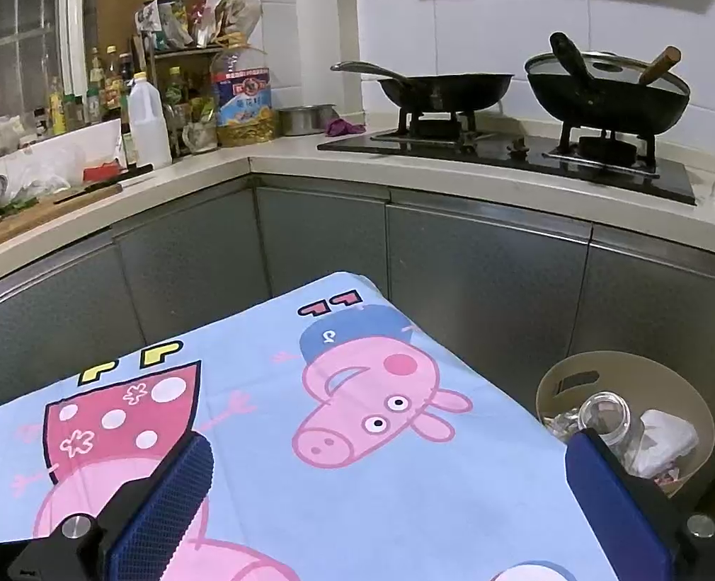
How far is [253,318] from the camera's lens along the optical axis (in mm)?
532

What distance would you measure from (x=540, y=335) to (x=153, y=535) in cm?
71.7

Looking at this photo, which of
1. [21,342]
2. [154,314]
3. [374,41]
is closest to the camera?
[21,342]

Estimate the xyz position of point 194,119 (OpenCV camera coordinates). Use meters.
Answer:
(-0.500, -0.520, 1.186)

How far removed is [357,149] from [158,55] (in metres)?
0.733

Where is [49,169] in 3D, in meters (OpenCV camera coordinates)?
(-0.854, -0.340, 0.945)

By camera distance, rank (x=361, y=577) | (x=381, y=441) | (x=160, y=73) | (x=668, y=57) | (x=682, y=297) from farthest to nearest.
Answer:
(x=160, y=73) > (x=682, y=297) > (x=668, y=57) > (x=381, y=441) > (x=361, y=577)

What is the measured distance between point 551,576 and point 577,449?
214 mm

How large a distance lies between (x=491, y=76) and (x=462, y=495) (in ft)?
2.617

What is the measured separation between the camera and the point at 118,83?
111.4 cm

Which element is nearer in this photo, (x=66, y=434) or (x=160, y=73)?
(x=66, y=434)

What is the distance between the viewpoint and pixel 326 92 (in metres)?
1.297

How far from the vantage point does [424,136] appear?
90.4 centimetres

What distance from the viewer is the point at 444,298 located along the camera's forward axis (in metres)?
0.797

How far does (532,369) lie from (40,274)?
3.014 ft

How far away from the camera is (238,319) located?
532 mm

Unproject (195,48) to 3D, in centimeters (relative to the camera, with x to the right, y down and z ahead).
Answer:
(-50.5, -73.9, 111.6)

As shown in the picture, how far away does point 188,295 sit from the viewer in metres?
0.934

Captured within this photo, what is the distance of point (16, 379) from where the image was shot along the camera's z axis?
622 mm

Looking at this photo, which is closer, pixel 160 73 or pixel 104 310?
pixel 104 310

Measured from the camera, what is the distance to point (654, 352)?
56.7 cm

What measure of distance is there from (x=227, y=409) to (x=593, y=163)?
70.5cm

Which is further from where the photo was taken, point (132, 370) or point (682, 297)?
point (682, 297)
